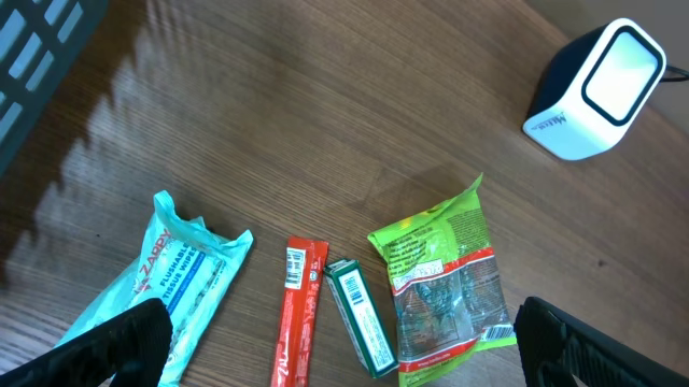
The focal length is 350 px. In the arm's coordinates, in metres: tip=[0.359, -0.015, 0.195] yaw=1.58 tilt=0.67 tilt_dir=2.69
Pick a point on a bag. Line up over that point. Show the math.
Bag: at (185, 267)
Where the gripper would land: (260, 265)
Offset right in the picture ≈ -0.055 m
Offset up in the picture ≈ 0.002 m
Picture right, in the arm's axes = (cos(yaw), sin(yaw)) = (cos(1.58), sin(1.58)) = (-0.009, 1.000)
Picture up, in the arm's axes = (-sin(yaw), cos(yaw)) = (-1.000, -0.009)
Move = offset right × picture right + offset up × picture up = -0.055 × (-0.009, 1.000) + 0.002 × (-1.000, -0.009) = (-0.002, -0.055) m
Goal = tip + move = (0.359, -0.015) + (-0.002, -0.055) = (0.357, -0.070) m
Distance to move = √((-0.002)² + (-0.055)²) = 0.055 m
Lined up before the move (within 0.02 m)? 0.055 ≥ 0.02, so no
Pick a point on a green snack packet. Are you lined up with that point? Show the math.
Green snack packet: at (434, 247)
Where the gripper would land: (260, 265)
Offset right in the picture ≈ 0.143 m
Offset up in the picture ≈ 0.015 m
Picture right, in the arm's axes = (cos(yaw), sin(yaw)) = (cos(1.58), sin(1.58)) = (-0.009, 1.000)
Picture up, in the arm's axes = (-sin(yaw), cos(yaw)) = (-1.000, -0.009)
Move = offset right × picture right + offset up × picture up = 0.143 × (-0.009, 1.000) + 0.015 × (-1.000, -0.009) = (-0.016, 0.143) m
Goal = tip + move = (0.359, -0.015) + (-0.016, 0.143) = (0.343, 0.128) m
Distance to move = √((-0.016)² + 0.143²) = 0.144 m
Lined up (within 0.02 m)? 0.144 ≥ 0.02, so no
